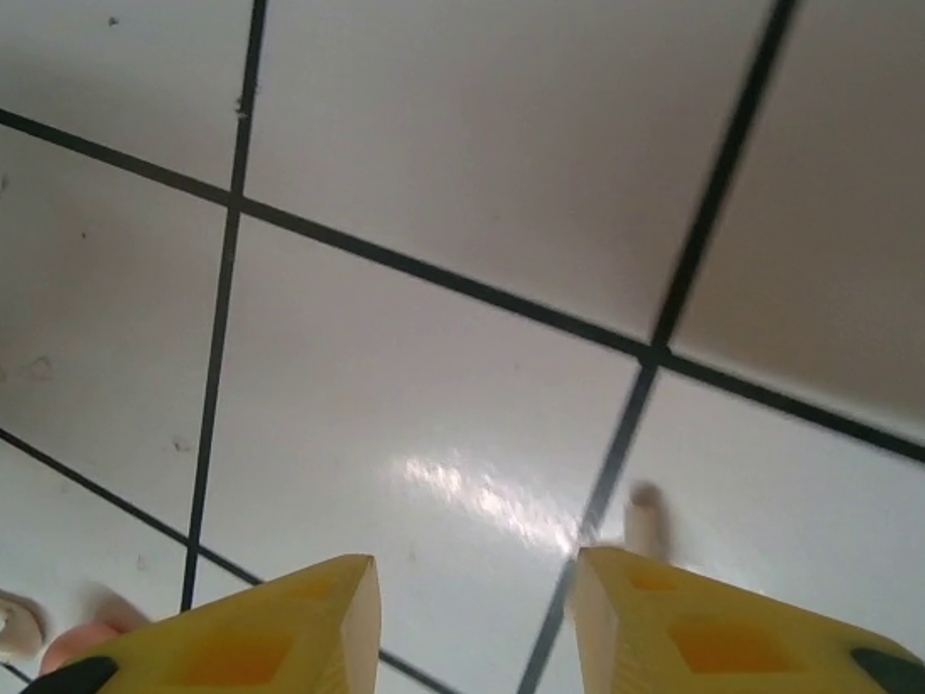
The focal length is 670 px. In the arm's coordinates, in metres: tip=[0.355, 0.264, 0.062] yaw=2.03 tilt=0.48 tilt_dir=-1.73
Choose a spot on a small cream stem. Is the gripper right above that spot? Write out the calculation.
Small cream stem: at (647, 517)
Spot straight below the gripper: (566, 463)
Offset right in the image ≈ 0.017 m
Offset up in the image ≈ -0.009 m
Image right, in the arm's axes = (cos(yaw), sin(yaw)) = (cos(2.03), sin(2.03)) = (-0.443, 0.896)
Image up, in the arm's axes = (-sin(yaw), cos(yaw)) = (-0.896, -0.443)
Move = offset right * image right + offset up * image up = 0.017 * (-0.443, 0.896) + (-0.009) * (-0.896, -0.443) = (0.001, 0.019) m
Target = tip + move = (0.355, 0.264) + (0.001, 0.019) = (0.356, 0.283) m
Length of the move = sqrt(0.001^2 + 0.019^2) = 0.019 m
Lined up (within 0.02 m)? 0.019 < 0.02, so yes
